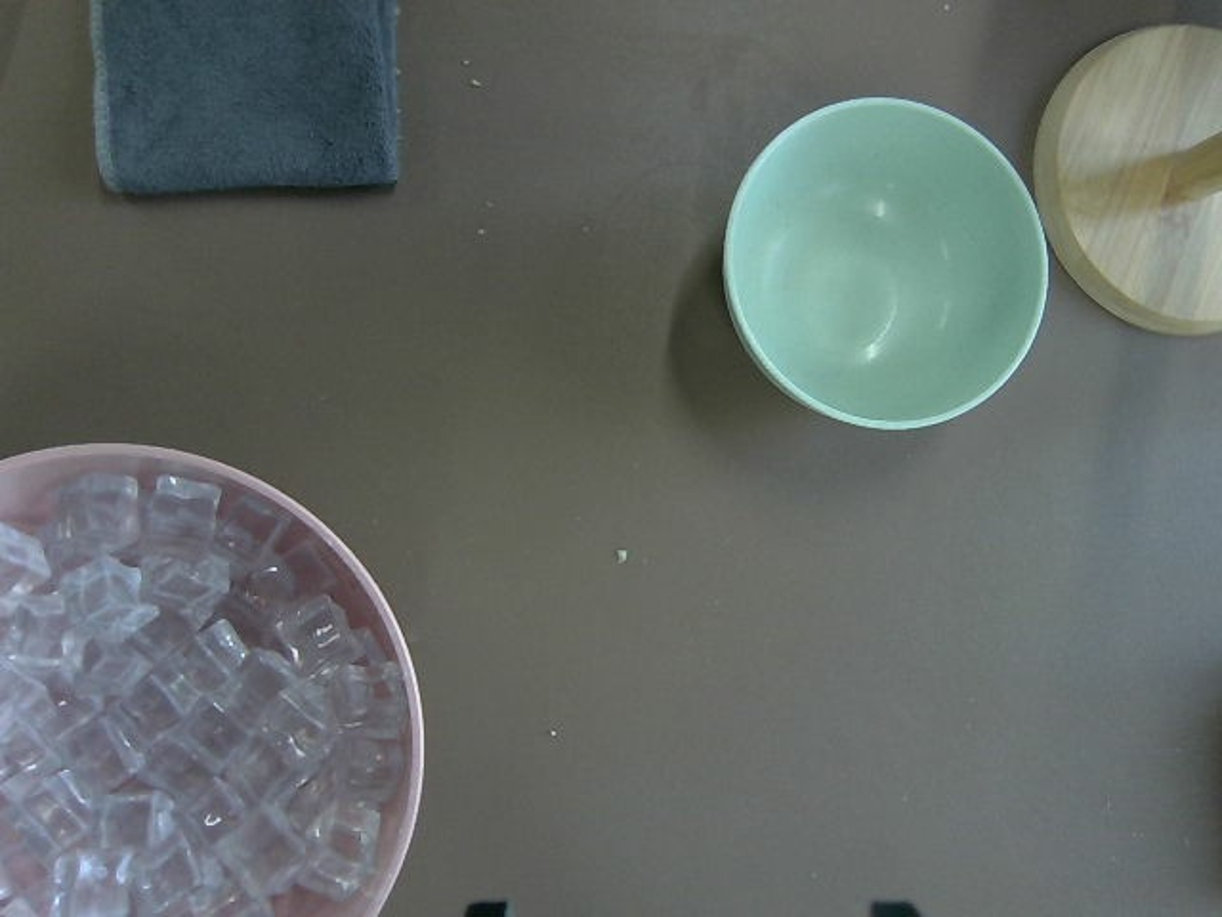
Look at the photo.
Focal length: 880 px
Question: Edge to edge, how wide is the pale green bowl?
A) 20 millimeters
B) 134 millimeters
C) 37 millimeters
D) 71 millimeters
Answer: B)

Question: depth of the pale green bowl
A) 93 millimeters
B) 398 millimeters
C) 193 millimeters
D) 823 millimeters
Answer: B)

